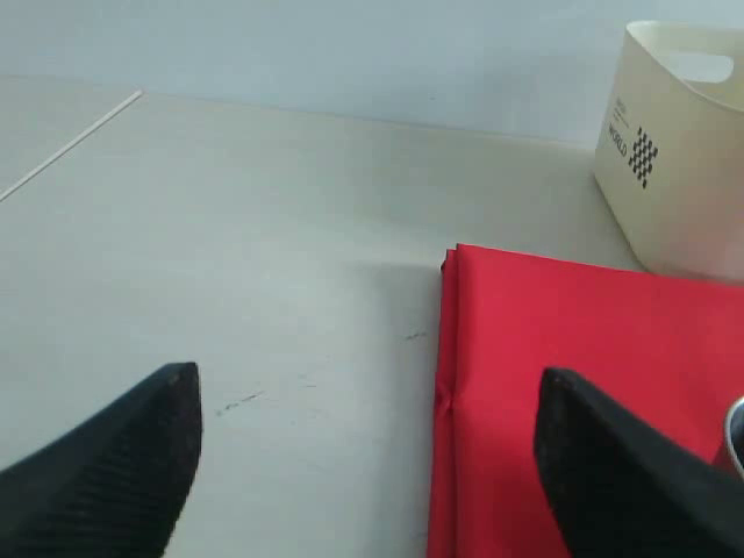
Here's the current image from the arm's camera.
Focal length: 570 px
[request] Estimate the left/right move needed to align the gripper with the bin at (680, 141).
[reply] 8.3 in right.
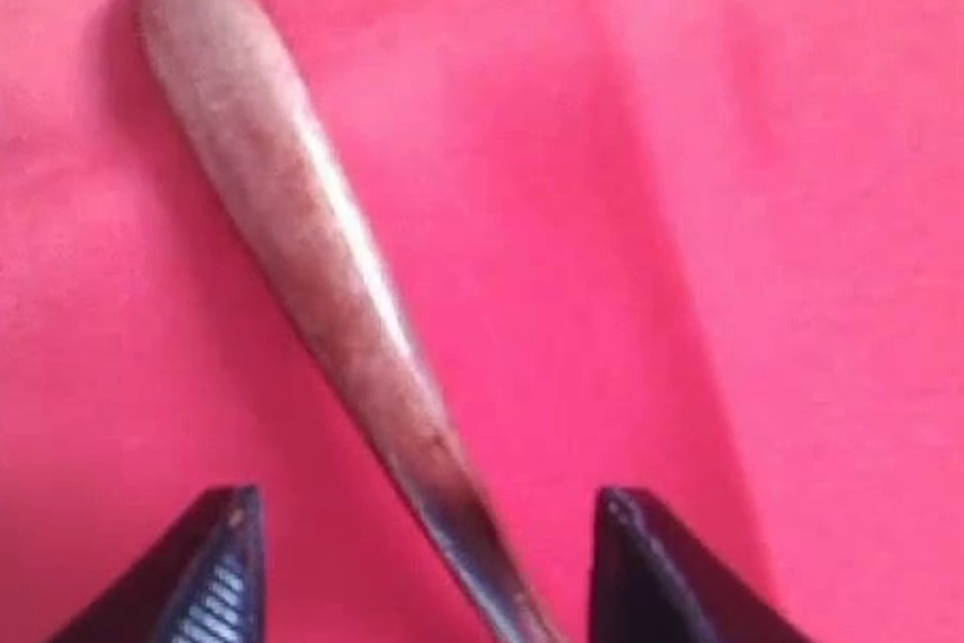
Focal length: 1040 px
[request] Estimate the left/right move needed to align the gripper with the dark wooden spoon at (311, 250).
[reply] 0.6 in left.
